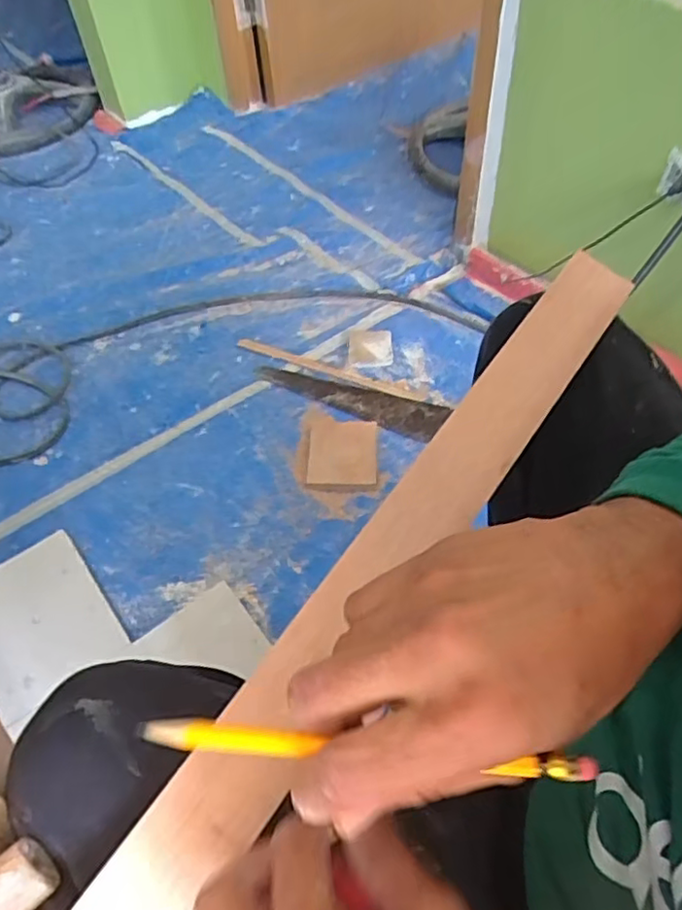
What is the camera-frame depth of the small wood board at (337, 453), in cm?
103.7
